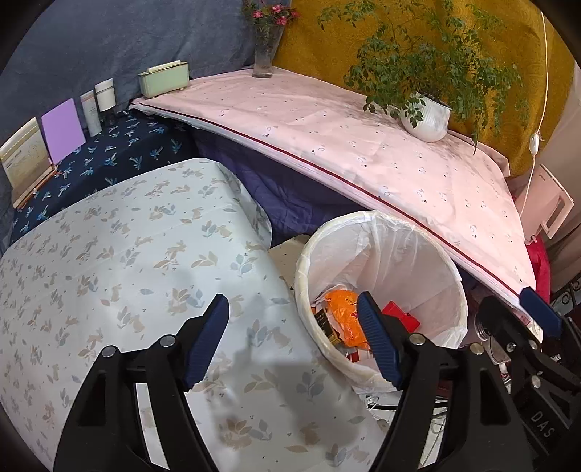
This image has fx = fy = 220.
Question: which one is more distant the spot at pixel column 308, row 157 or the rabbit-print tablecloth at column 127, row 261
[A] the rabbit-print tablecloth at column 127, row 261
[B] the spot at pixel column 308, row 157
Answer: [B]

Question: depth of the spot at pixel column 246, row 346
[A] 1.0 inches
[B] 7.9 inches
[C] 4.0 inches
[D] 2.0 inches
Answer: [B]

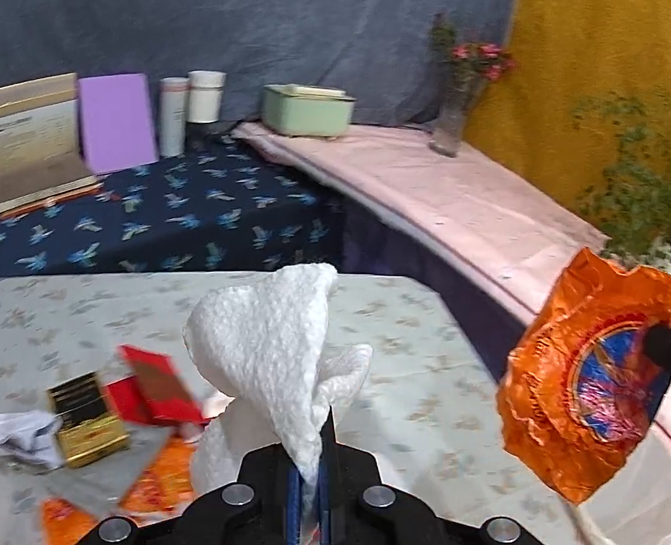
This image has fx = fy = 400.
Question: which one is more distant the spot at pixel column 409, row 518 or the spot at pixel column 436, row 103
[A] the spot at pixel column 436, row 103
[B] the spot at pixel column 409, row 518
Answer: [A]

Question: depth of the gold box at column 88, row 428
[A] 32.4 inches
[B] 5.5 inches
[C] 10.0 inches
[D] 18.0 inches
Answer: [C]

